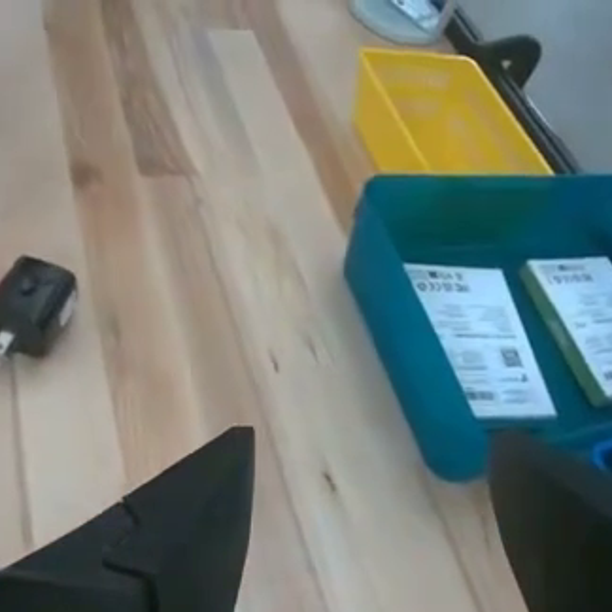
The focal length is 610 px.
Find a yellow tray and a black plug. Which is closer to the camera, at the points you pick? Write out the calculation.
Yellow tray: pixel (437, 125), depth ≈ 53.9 cm
Black plug: pixel (31, 303), depth ≈ 30.0 cm
Compare the depths: 30.0 < 53.9
Closer to the camera: black plug
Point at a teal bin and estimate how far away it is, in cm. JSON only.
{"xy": [495, 223], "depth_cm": 45.3}
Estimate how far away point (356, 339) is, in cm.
39.1
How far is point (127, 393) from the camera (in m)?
0.325
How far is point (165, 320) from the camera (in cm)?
35.7
